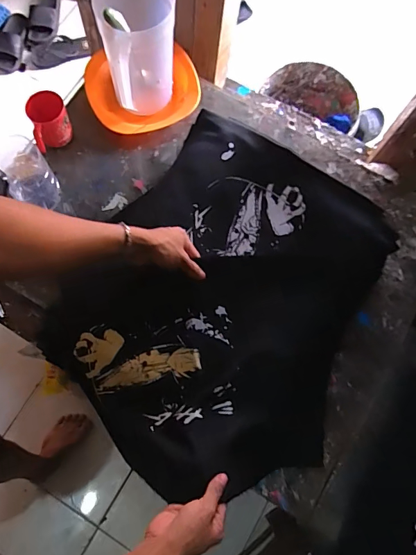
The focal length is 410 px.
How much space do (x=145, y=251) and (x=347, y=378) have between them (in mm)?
448

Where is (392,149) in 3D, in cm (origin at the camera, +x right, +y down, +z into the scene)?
(37.7, -26.5, 89.6)

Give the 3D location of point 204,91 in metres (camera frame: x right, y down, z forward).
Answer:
(-0.014, -0.397, 0.889)

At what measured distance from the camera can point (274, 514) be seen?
1232 millimetres

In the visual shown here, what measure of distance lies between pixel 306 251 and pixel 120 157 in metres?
0.430

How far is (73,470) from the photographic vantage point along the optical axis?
1238 millimetres

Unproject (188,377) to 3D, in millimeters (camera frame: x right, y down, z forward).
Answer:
(-34, 155, 615)

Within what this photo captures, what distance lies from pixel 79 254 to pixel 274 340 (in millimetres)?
335

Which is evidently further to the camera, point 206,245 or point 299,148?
point 299,148

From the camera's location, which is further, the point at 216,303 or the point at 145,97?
the point at 145,97

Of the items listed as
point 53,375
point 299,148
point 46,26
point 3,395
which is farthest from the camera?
point 46,26

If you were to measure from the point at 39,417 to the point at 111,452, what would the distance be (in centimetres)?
26.7

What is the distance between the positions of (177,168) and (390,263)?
0.440 m

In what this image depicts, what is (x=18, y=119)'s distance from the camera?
176.3 centimetres

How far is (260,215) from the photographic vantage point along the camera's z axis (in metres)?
0.704

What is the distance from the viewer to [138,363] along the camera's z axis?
619mm

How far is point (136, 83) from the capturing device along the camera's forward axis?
825 millimetres

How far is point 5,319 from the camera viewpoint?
28.34 inches

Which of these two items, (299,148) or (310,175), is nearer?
(310,175)

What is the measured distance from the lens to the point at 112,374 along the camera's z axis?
0.629m

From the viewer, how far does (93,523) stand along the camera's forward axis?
1.200 meters

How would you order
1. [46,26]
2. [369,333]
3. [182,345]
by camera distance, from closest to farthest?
[182,345]
[369,333]
[46,26]

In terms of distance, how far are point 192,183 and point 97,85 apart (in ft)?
1.165
